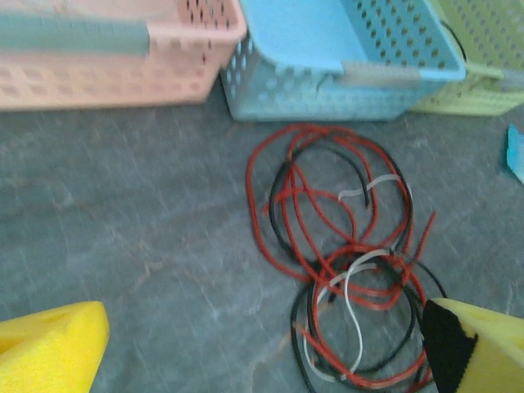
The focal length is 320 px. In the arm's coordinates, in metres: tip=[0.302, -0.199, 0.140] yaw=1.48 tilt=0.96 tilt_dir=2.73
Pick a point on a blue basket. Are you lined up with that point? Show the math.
Blue basket: pixel (304, 78)
Going straight down, the gripper lands at: (182, 334)
Gap right in the picture ≈ 0.057 m
Gap up in the picture ≈ 0.167 m
Picture right, in the arm's axes = (cos(yaw), sin(yaw)) = (cos(1.48), sin(1.48)) = (0.091, 0.996)
Picture up, in the arm's axes = (-sin(yaw), cos(yaw)) = (-0.996, 0.091)
Move = gap right * picture right + gap up * picture up = 0.057 * (0.091, 0.996) + 0.167 * (-0.996, 0.091) = (-0.161, 0.072) m
New position = tip + move = (0.302, -0.199) + (-0.161, 0.072) = (0.141, -0.127) m
Length of the move = sqrt((-0.161)^2 + 0.072^2) = 0.176 m
Lined up (within 0.02 m)? 0.176 >= 0.02, so no
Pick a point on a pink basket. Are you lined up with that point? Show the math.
Pink basket: pixel (195, 34)
Going straight down, the gripper lands at: (182, 334)
Gap right in the picture ≈ -0.023 m, after correcting for the viewing angle (in raw pixels, the point is right of the landing spot)
Gap up in the picture ≈ 0.158 m
Picture right, in the arm's axes = (cos(yaw), sin(yaw)) = (cos(1.48), sin(1.48)) = (0.091, 0.996)
Picture up, in the arm's axes = (-sin(yaw), cos(yaw)) = (-0.996, 0.091)
Move = gap right * picture right + gap up * picture up = -0.023 * (0.091, 0.996) + 0.158 * (-0.996, 0.091) = (-0.159, -0.009) m
New position = tip + move = (0.302, -0.199) + (-0.159, -0.009) = (0.143, -0.208) m
Length of the move = sqrt((-0.159)^2 + (-0.009)^2) = 0.159 m
Lined up (within 0.02 m)? 0.159 >= 0.02, so no
